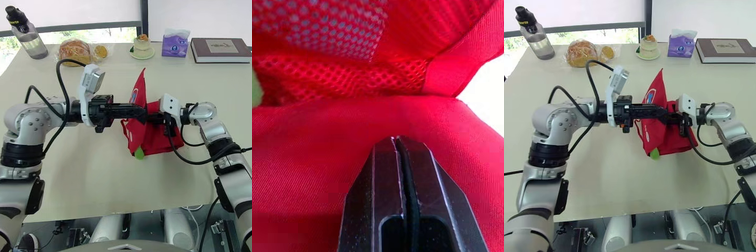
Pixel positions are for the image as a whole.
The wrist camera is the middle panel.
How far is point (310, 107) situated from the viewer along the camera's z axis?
0.358ft

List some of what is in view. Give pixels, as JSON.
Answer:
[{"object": "open-weave mesh pocket", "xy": [325, 19]}]

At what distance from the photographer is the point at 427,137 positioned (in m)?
0.107

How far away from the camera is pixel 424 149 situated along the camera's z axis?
0.254 ft

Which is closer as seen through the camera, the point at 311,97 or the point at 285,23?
the point at 285,23

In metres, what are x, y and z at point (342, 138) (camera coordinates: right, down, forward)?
(-0.015, 0.005, 0.102)

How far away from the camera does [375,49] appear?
0.336ft

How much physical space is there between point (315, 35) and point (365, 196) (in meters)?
0.060

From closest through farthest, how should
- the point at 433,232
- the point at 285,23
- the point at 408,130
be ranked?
1. the point at 433,232
2. the point at 285,23
3. the point at 408,130

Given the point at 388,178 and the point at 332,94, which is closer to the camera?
the point at 388,178

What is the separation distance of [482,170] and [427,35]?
57 millimetres

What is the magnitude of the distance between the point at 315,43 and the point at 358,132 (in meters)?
0.040

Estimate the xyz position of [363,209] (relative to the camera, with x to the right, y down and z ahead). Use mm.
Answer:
(-4, 21, 59)

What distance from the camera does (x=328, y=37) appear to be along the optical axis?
9.0 centimetres

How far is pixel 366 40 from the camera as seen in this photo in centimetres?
9.6

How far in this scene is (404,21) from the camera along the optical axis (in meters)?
0.090

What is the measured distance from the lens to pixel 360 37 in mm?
94

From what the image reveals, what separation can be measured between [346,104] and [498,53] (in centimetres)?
7.2
